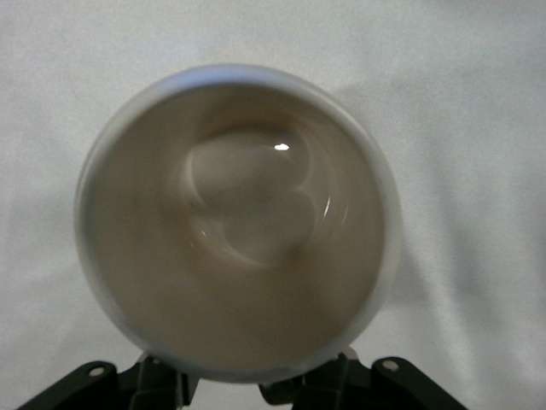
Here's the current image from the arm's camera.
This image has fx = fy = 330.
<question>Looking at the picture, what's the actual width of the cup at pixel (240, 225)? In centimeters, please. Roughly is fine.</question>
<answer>Roughly 16 centimeters</answer>
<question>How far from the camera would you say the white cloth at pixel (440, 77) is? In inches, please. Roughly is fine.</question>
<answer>Roughly 7 inches</answer>
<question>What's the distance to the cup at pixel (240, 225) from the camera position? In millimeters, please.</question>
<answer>Roughly 177 millimeters</answer>
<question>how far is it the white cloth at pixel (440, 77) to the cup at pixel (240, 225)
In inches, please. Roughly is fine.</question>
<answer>Roughly 5 inches</answer>
